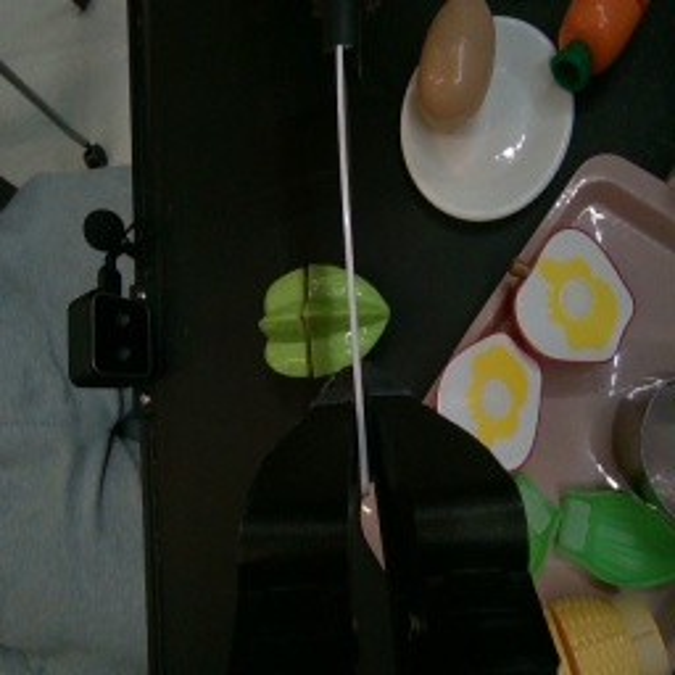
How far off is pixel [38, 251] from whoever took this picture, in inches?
~18.5 inches.

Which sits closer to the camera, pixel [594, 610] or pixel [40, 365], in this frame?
Pixel [594, 610].

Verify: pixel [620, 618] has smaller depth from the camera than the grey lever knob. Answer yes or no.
I'd need a view that shows the grey lever knob, and this one doesn't.

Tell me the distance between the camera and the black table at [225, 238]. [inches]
~12.2 inches.

